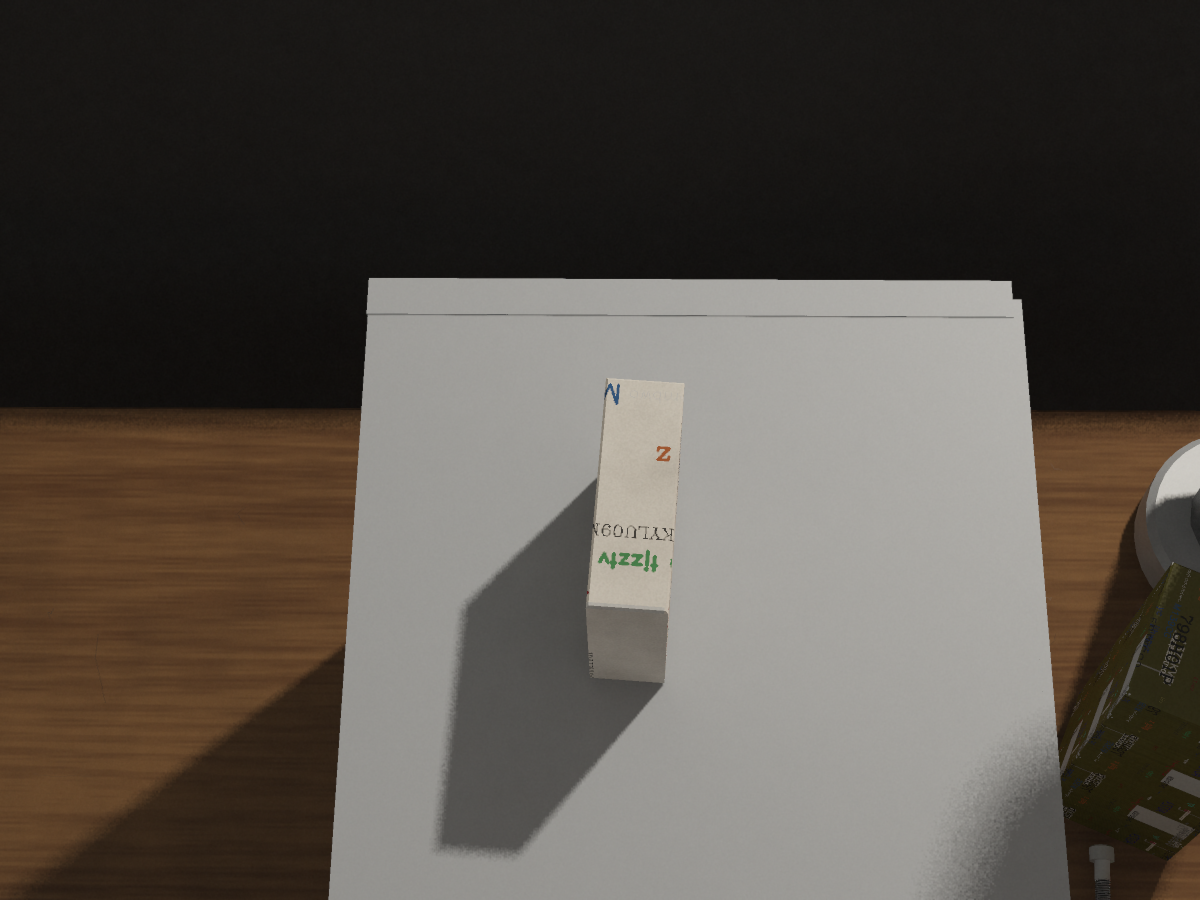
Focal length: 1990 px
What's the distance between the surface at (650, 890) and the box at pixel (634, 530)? 0.13 metres
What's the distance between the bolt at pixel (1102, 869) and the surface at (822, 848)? 0.37 metres
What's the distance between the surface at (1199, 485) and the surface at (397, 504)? 0.51 metres
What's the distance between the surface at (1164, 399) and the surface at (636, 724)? 0.79 metres
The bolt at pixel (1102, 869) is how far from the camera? 1.01 metres
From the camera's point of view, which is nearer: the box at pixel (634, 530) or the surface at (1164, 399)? the box at pixel (634, 530)
